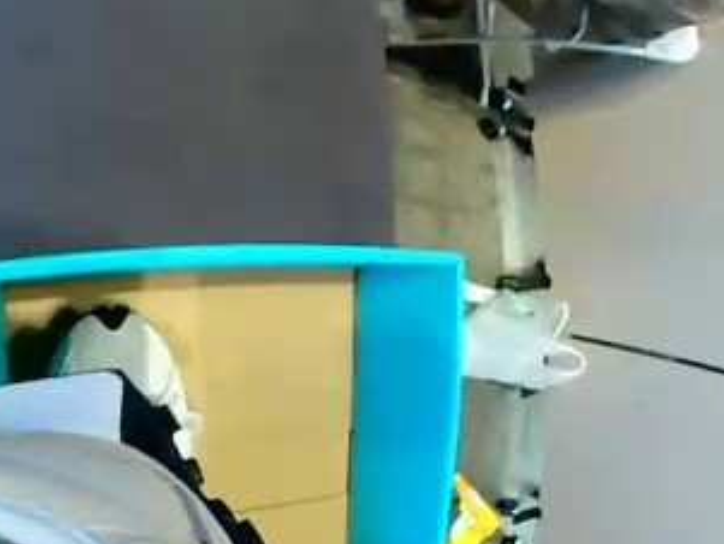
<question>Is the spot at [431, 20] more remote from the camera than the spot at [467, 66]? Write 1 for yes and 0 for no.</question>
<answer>0</answer>
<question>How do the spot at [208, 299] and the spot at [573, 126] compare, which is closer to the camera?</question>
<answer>the spot at [208, 299]</answer>
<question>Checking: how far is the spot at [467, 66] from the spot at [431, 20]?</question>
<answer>around 0.29 m</answer>
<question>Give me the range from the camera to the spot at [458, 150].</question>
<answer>around 1.53 m</answer>
